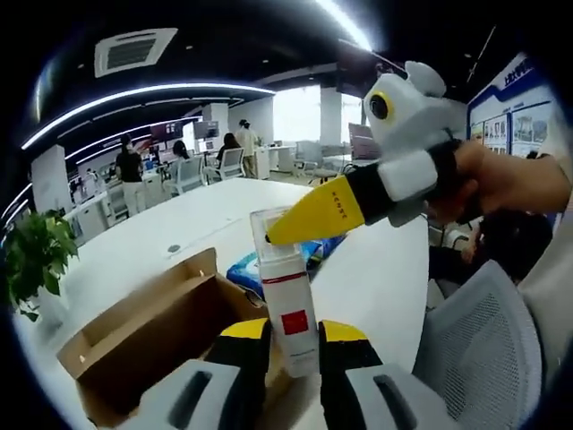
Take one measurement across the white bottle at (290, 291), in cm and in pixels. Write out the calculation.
True size ~ 2.6 cm
Edge pixels: (264, 297), (310, 288)
Size in pixels = sqrt((310 - 264)**2 + (297 - 288)**2) = 47 px
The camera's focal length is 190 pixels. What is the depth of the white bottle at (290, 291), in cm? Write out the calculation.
Distance from the camera = focal length * true size / size in pixels = 190 * 2.6 / 47 = 10.5 cm
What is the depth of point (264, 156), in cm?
369.2
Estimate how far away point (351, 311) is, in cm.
28.4
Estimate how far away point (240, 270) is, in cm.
32.3
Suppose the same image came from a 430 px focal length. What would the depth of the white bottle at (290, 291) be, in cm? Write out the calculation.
Distance from the camera = focal length * true size / size in pixels = 430 * 2.6 / 47 = 23.8 cm
